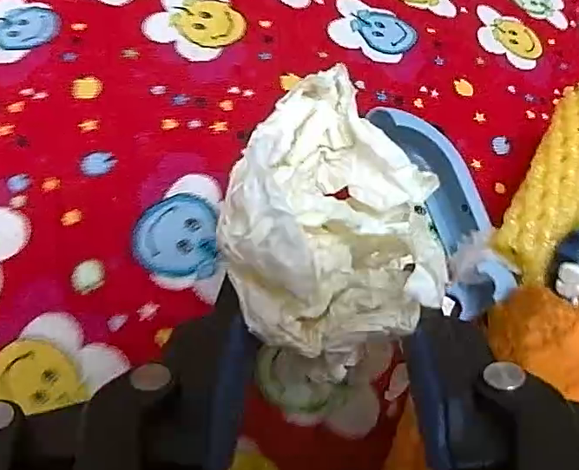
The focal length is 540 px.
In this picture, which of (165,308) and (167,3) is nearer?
(165,308)

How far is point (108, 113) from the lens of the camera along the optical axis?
16.4cm

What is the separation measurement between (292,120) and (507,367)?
0.062 m

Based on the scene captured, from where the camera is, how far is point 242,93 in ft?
0.584

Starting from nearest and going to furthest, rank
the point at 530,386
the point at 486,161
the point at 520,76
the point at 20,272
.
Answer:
the point at 530,386 < the point at 20,272 < the point at 486,161 < the point at 520,76

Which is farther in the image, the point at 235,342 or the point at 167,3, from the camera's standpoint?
the point at 167,3

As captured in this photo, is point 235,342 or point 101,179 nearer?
point 235,342

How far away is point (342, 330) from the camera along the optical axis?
100 mm

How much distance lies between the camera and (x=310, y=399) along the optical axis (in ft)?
0.457

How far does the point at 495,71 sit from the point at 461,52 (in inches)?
0.68

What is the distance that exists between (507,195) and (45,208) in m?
0.154

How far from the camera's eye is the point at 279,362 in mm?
142

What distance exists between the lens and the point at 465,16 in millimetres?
223

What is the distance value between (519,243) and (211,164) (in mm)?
95

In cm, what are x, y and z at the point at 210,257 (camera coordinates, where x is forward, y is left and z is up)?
(15.1, 2.2, -0.7)

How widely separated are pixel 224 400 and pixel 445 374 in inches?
1.43

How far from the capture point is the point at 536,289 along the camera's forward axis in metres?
0.131

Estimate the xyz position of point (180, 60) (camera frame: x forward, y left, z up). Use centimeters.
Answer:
(17.9, 4.0, 6.1)

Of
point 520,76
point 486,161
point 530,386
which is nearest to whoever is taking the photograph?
point 530,386

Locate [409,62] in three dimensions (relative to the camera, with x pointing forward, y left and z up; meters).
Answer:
(0.199, -0.047, 0.067)

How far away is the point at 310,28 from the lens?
197 millimetres

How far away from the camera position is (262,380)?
0.457 ft

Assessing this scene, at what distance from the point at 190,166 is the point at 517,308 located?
10.4 centimetres
